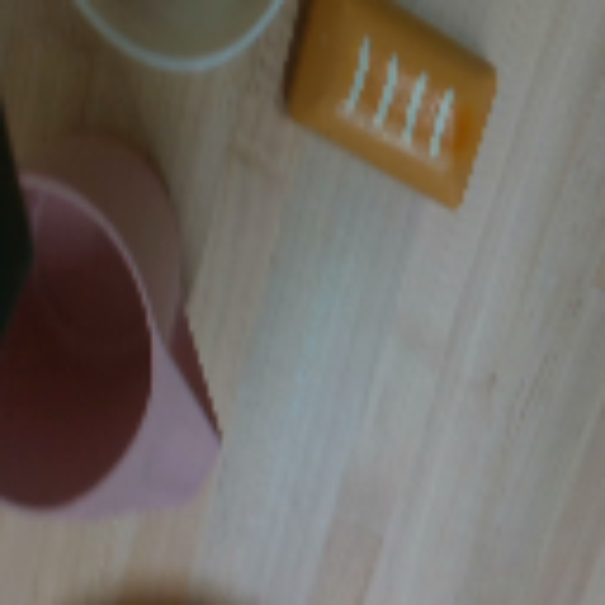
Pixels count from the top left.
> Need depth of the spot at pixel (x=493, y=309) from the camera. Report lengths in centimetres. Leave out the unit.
27.2
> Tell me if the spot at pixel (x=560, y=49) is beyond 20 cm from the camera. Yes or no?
Yes
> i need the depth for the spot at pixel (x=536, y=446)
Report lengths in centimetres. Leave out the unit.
28.8
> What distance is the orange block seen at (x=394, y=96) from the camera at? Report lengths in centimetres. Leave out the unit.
23.5
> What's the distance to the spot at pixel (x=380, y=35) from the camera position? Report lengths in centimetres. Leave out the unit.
23.3
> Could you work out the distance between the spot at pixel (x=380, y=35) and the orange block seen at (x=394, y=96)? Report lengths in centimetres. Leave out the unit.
1.9
